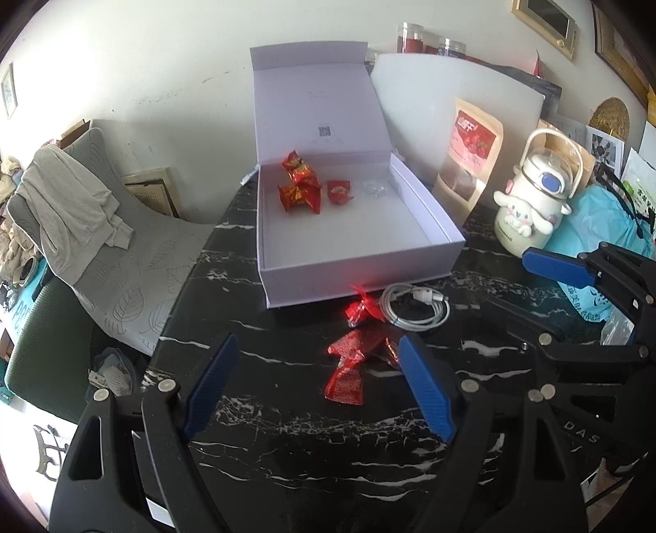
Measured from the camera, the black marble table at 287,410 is 0.19 m away.
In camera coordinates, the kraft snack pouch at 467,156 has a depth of 0.27 m.
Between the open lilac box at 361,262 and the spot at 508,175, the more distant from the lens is the spot at 508,175.
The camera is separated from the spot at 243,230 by 0.35 m.
